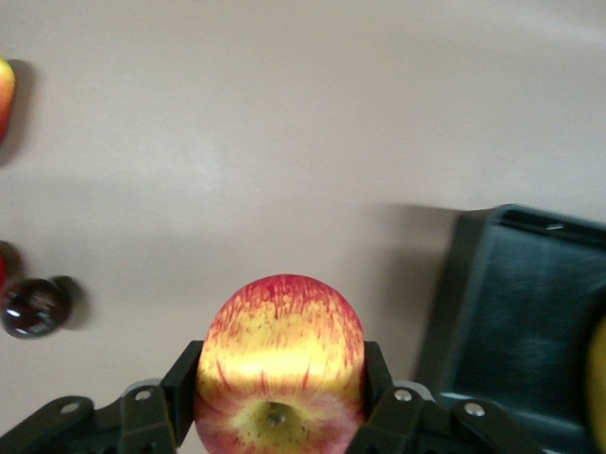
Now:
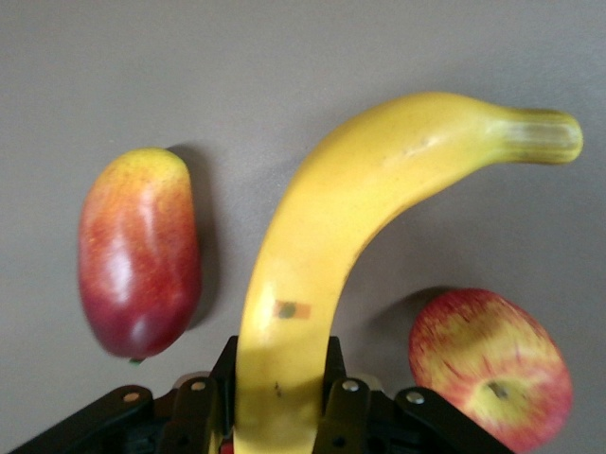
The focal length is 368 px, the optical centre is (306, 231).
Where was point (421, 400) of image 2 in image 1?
on the gripper
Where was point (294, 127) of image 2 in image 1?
[86, 78]
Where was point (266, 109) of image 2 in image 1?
[74, 62]
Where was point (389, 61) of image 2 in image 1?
[144, 65]
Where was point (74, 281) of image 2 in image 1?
out of view
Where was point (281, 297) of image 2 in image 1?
out of view
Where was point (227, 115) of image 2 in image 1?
[53, 56]
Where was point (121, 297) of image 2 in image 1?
out of view
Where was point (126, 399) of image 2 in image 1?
on the gripper
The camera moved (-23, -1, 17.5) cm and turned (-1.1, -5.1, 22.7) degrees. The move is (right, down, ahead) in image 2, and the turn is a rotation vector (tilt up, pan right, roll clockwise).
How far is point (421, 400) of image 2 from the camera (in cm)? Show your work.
Match in image 1: it moves with the camera, so can't triangulate
Estimated depth: about 10.8 cm
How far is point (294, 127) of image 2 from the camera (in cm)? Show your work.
Match in image 1: (86, 78)
Lens distortion: small
Without the rotation = (86, 78) rotated by (1.1, 5.1, -22.7) degrees = (86, 164)
Disparity in x = 86 - 294 = -208 px
Pixels from centre = 86 - 306 = -220 px
Depth = (focal length * move right - pixels from centre * move ahead) / disparity = (368 * (-23) - (-220) * 17.5) / (-208) = (-8464 - (-3850)) / (-208) = -4614 / (-208) = 22.2 cm
